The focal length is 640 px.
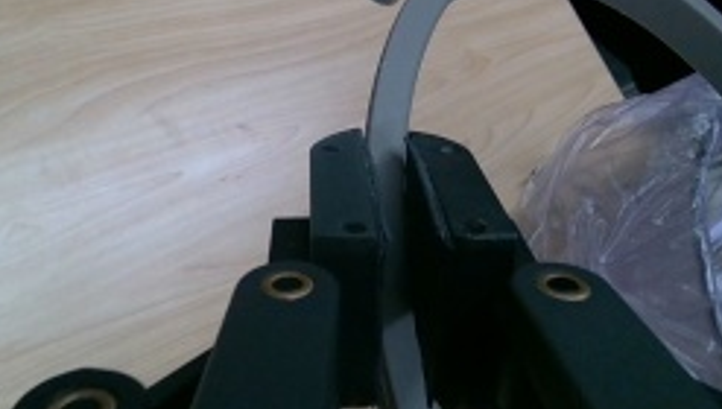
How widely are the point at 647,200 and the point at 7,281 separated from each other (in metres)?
0.320

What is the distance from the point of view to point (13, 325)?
0.336m

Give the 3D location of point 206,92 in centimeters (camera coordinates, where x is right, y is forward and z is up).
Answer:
(-10.9, 43.5, 7.9)

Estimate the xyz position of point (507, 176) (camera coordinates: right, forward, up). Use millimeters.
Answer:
(127, 565, 25)

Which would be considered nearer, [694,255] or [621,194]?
[694,255]

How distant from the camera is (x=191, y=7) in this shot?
44.8cm

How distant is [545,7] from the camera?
670 mm

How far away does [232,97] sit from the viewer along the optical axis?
444 mm

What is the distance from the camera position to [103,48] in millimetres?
405

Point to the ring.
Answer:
[659,21]

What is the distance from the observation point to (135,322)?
0.369 m

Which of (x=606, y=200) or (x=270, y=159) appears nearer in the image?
(x=606, y=200)

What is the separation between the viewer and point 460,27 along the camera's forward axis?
0.592 m

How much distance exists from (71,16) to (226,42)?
0.352 ft

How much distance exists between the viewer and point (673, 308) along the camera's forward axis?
24.0cm

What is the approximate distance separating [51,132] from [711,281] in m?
0.349

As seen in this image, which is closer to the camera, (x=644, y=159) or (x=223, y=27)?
(x=644, y=159)

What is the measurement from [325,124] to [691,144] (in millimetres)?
277
